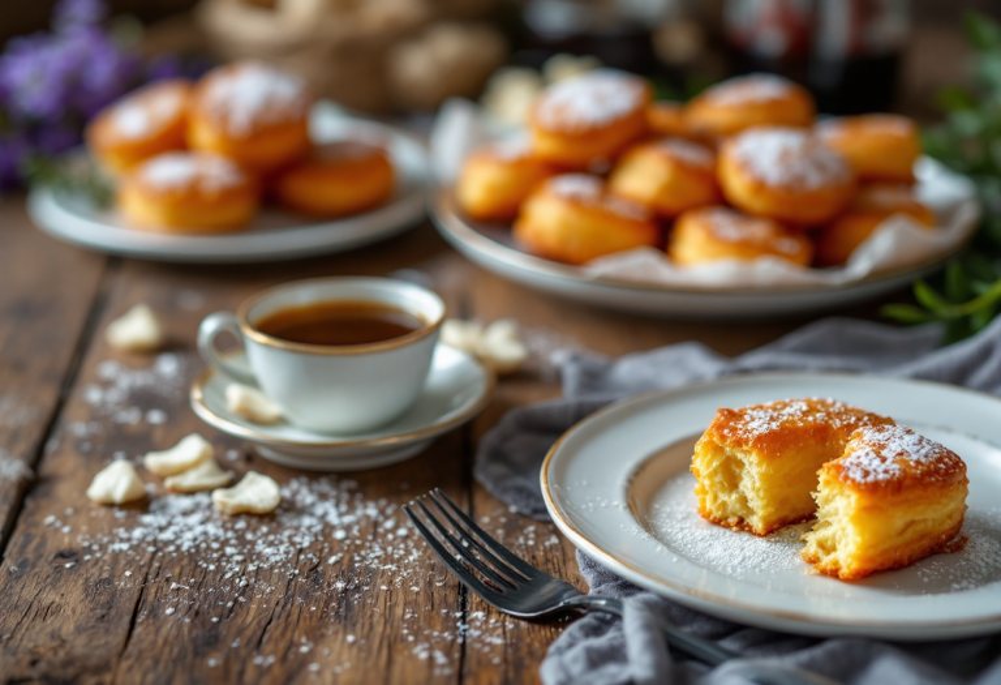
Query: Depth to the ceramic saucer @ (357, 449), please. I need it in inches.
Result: The depth is 28.7 in.
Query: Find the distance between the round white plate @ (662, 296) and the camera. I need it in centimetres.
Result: Maybe 85.5 cm.
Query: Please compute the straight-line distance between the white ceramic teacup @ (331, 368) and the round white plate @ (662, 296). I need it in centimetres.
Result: Straight line: 21.3 cm.
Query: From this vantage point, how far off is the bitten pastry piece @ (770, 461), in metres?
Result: I'd say 0.652 m.
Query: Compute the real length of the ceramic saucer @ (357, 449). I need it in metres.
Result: Approximately 0.135 m.
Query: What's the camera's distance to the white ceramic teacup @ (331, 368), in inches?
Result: That's 28.5 in.
